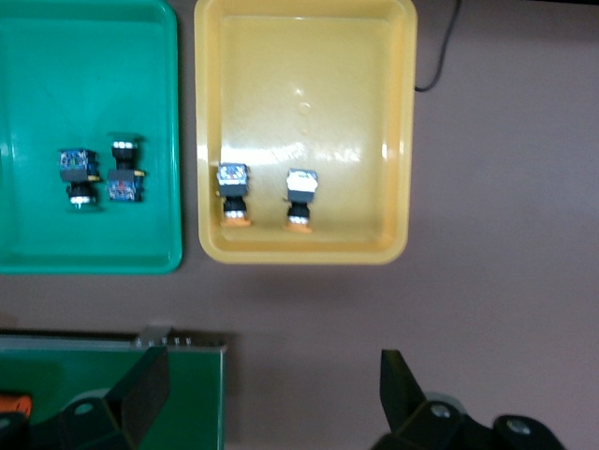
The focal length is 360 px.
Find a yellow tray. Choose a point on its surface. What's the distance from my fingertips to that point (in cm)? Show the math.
Where the fingertips would meet: at (278, 358), depth: about 16.4 cm
Yellow tray: at (304, 82), depth: about 46.4 cm
Forward = object depth - fingertip depth = 46.4 - 16.4 = 30.0 cm
Right of the fingertips: about 1.4 cm
Down from the fingertips: about -24.5 cm
Straight-line distance = sqrt(forward^2 + right^2 + down^2) = sqrt(30.0^2 + 1.4^2 + (-24.5)^2) = 38.8 cm
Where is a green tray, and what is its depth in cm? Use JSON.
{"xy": [88, 66], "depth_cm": 45.3}
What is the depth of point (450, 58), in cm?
46.9
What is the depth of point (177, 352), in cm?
43.0
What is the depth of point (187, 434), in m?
0.445
